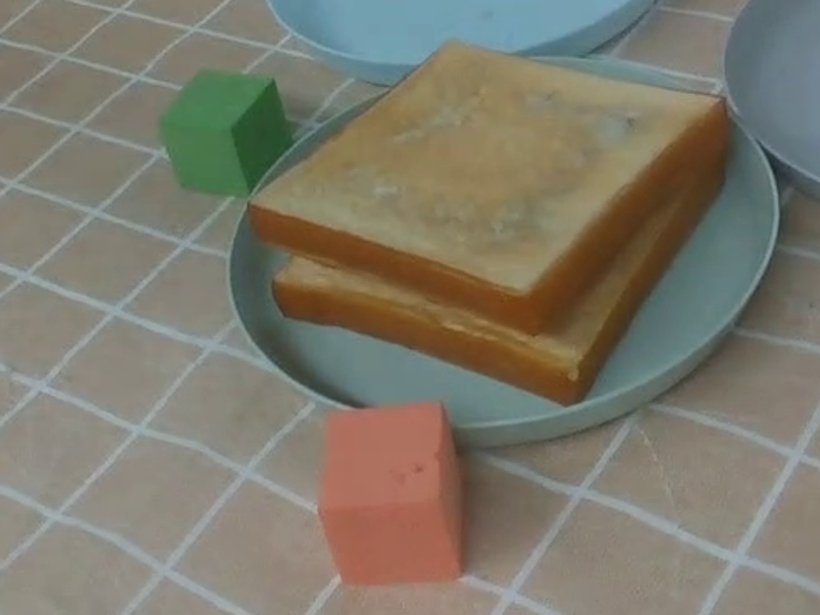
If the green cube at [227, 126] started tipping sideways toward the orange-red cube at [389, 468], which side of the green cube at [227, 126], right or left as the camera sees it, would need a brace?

Right.

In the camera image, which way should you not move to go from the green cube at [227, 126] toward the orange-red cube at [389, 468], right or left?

Left.

